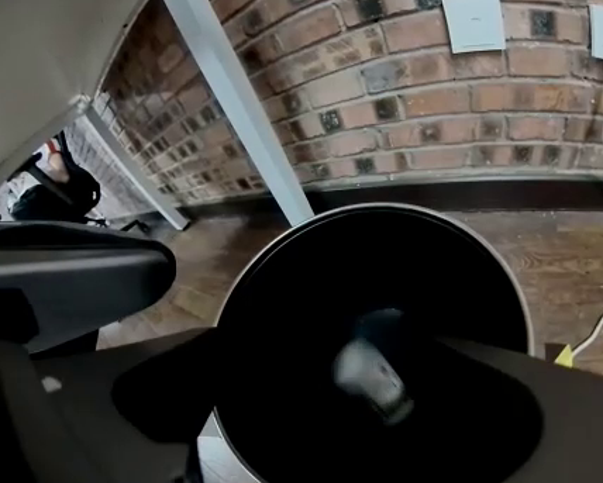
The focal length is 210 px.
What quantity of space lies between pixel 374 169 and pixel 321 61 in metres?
0.236

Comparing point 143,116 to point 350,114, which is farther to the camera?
point 143,116

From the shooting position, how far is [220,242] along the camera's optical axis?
0.714m

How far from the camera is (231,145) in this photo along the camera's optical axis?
522 millimetres

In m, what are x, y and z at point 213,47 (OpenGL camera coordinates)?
(-0.148, 0.309, -0.254)

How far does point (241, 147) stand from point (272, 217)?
234 millimetres

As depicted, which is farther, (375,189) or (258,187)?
(258,187)

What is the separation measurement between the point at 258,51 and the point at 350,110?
0.683ft

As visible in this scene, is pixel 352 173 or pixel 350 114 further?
pixel 352 173

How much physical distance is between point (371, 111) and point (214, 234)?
658 mm

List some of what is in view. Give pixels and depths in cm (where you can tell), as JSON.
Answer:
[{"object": "brick wall", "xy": [461, 116], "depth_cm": 26.1}, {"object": "pale paper cup", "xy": [371, 376]}]

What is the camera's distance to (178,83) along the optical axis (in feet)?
1.362

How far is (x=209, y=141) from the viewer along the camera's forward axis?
0.538 meters

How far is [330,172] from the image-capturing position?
476 millimetres

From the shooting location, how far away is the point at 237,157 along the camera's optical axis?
54.6 centimetres

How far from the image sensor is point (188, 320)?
558 millimetres

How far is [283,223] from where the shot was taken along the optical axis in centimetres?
62.2

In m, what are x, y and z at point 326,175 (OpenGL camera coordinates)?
(0.058, 0.158, -0.487)
